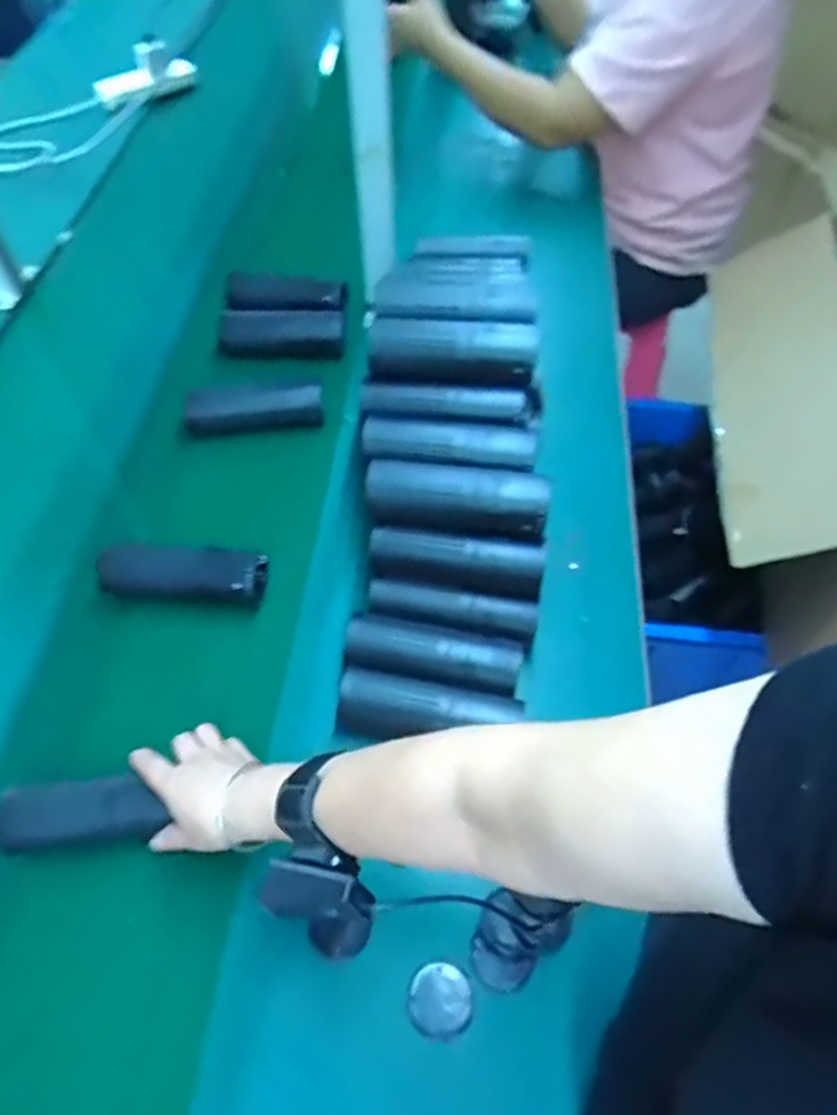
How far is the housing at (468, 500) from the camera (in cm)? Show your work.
Edge pixels: (365, 491), (549, 508)
Real size ≈ 16.7 cm
Apparent size = √((549 − 365)² + (508 − 491)²) = 185 px
Focal length ≈ 710 px
Distance = focal length × real size / apparent size = 710 × 16.7 / 185 = 64.1 cm
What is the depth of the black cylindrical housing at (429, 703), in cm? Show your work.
Edge pixels: (340, 682), (522, 718)
Real size ≈ 16.5 cm
Apparent size = √((522 − 340)² + (718 − 682)²) = 186 px
Distance = focal length × real size / apparent size = 710 × 16.5 / 186 = 63.0 cm
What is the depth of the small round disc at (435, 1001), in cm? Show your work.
Edge pixels: (439, 961), (439, 1041)
Real size ≈ 6.1 cm
Apparent size = 1041 − 961 = 80 px
Distance = focal length × real size / apparent size = 710 × 6.1 / 80 = 54.1 cm
